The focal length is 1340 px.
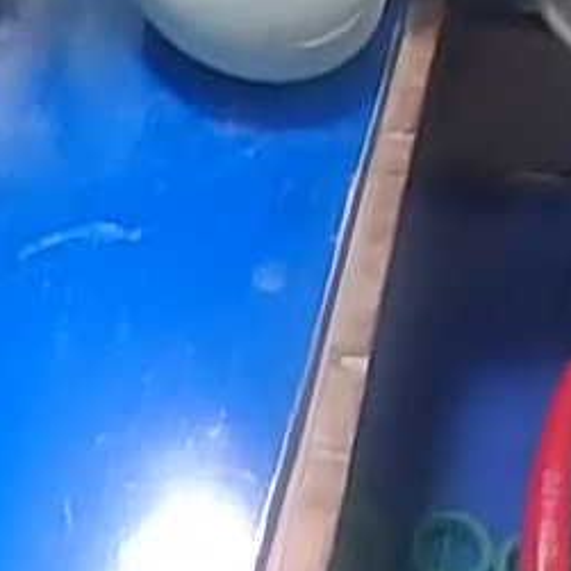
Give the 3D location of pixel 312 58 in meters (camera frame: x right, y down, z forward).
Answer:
(0.006, -0.048, 0.294)

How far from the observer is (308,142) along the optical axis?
0.302 meters

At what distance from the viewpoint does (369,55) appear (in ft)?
1.005

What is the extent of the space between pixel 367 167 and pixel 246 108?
0.098 feet

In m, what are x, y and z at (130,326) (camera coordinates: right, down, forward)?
(-0.032, 0.008, 0.273)

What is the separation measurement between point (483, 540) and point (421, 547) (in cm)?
1.8

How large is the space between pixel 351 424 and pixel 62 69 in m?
0.111

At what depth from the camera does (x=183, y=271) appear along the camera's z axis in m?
0.282

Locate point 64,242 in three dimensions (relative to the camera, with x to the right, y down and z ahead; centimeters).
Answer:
(-4.7, -0.9, 28.4)

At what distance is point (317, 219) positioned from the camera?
11.48 inches

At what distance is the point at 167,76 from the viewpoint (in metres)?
0.305

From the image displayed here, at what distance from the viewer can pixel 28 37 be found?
0.318m

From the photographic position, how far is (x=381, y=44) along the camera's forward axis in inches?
12.10

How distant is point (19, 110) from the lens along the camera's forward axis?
306 millimetres

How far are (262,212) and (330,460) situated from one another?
61mm

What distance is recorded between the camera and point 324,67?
0.299m
